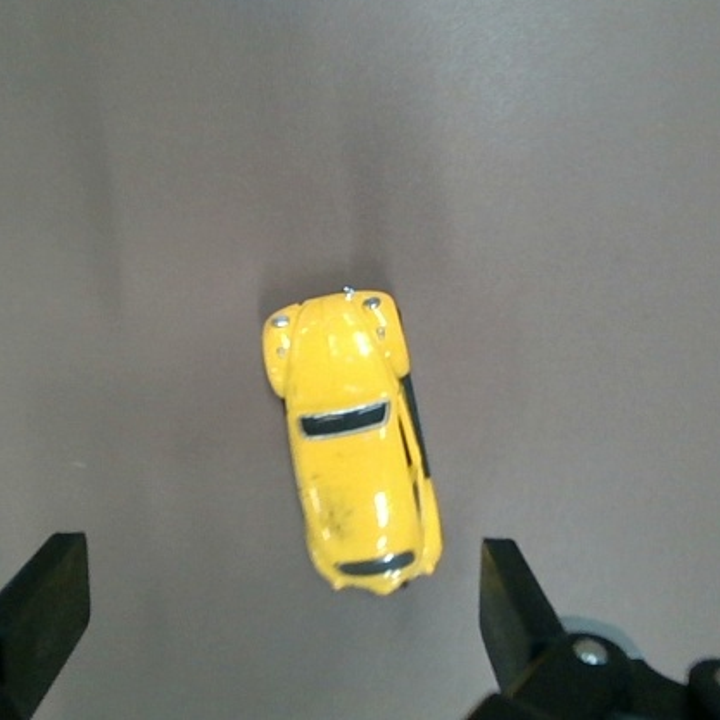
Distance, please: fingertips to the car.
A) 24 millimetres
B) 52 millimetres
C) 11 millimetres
B
